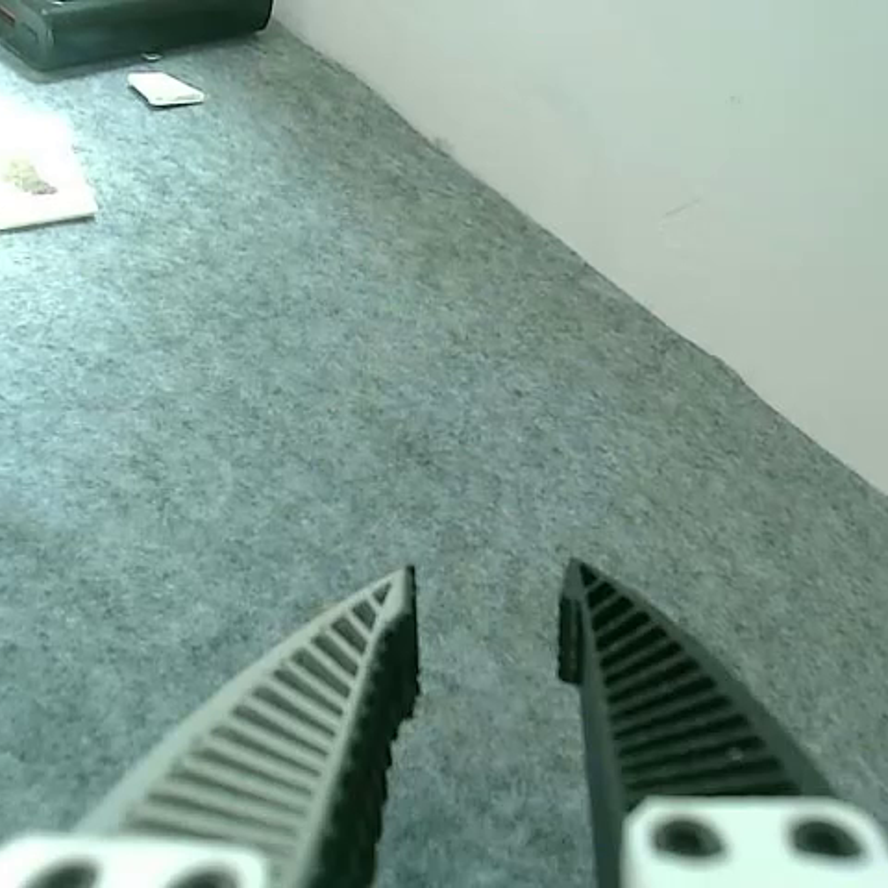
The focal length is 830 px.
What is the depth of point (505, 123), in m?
0.443
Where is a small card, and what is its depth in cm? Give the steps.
Position in the image: (165, 87)
Edges: (132, 90), (198, 90)
Size in the image = 198 - 132 = 66 px
Physical size ≈ 3.1 cm
Depth = focal length · physical size / size in the image = 830 · 3.1 / 66 = 39.0 cm
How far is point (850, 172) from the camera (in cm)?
36.9
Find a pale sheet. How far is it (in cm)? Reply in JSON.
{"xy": [15, 182], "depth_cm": 30.7}
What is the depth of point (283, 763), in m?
0.088
